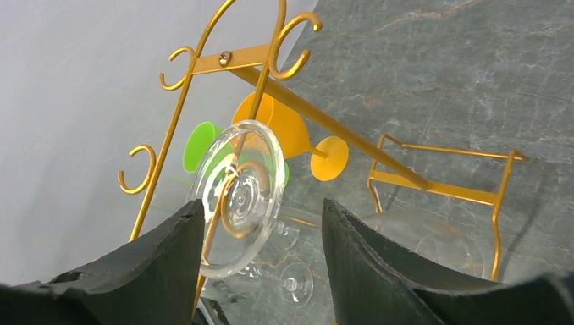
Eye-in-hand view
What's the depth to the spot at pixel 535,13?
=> 43.6 cm
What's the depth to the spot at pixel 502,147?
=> 41.4 cm
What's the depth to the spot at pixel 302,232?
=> 57.4 cm
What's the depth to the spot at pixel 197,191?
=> 18.1 cm
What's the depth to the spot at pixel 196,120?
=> 77.9 cm
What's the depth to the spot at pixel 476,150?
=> 43.2 cm
